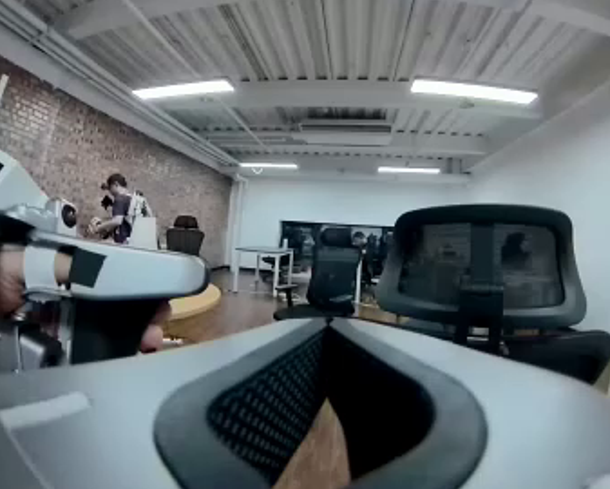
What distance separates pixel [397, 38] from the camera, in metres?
1.988 metres
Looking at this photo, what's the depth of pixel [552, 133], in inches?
93.9 inches
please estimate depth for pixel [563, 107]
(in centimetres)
199.4 centimetres
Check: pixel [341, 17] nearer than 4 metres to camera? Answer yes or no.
yes
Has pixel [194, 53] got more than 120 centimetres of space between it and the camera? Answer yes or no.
yes
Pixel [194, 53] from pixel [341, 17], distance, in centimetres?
170.0 centimetres
